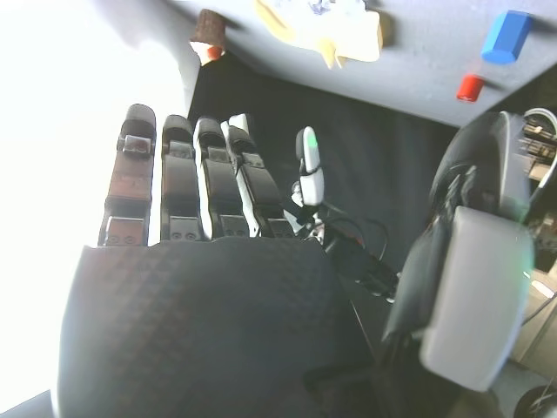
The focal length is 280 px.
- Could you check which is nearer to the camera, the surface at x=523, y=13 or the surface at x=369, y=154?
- the surface at x=523, y=13
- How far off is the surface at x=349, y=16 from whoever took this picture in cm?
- 33.8 cm
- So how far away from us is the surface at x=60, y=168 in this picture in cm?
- 44.6 cm
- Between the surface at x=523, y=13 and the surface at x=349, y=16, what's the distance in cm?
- 18.4 cm
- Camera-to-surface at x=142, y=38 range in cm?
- 47.3 cm
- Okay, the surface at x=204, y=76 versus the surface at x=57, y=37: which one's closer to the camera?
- the surface at x=57, y=37
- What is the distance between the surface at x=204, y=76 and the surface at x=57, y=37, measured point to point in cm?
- 31.8 cm
